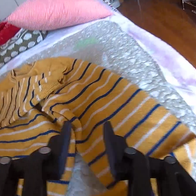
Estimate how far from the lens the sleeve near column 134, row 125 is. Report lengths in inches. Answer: Estimated at 7.2 in.
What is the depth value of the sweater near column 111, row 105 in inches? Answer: Approximately 8.4 in.
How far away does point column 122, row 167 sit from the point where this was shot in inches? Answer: Somewhere near 2.8 in.
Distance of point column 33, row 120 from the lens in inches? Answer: It's about 9.5 in away.
